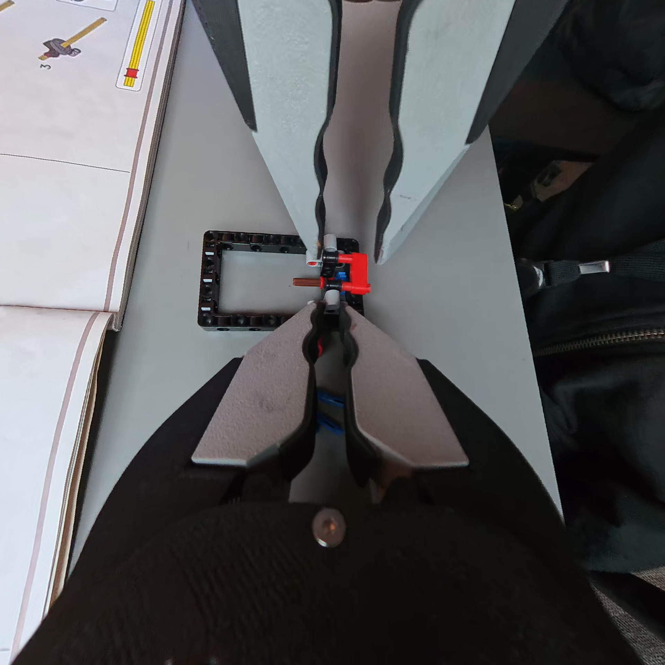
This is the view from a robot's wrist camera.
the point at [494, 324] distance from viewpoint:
18.5 cm.
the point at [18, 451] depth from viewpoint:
11.3 cm.
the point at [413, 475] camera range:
6.2 cm.
